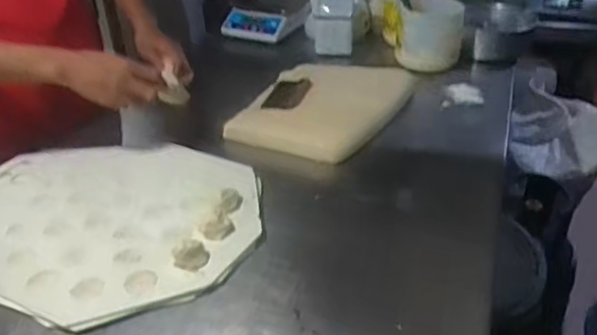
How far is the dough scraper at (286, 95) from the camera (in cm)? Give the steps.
Endpoints: (260, 108), (311, 81)
Physical span ~ 11.8 cm
Apparent span = sqrt((311 - 260)**2 + (108 - 81)**2) = 58 px
Focal length ~ 580 px
Depth = focal length * physical span / apparent span = 580 * 11.8 / 58 = 118.0 cm
